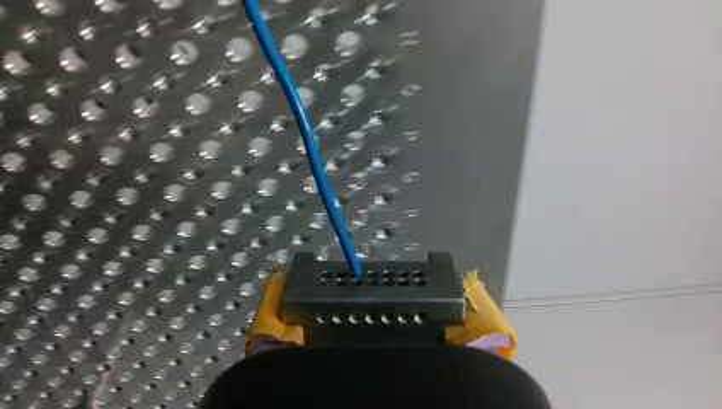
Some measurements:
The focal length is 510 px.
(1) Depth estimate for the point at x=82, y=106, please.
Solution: 19.8 centimeters
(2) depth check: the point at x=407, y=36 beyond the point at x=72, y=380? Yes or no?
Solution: no
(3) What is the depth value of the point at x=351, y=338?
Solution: 12.0 centimeters
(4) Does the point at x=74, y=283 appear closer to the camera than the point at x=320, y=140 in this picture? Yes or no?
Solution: no
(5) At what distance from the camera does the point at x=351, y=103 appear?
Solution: 20.4 centimeters
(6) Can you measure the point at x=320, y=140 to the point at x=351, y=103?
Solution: 2.1 centimeters
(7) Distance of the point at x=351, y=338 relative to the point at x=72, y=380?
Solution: 24.5 centimeters
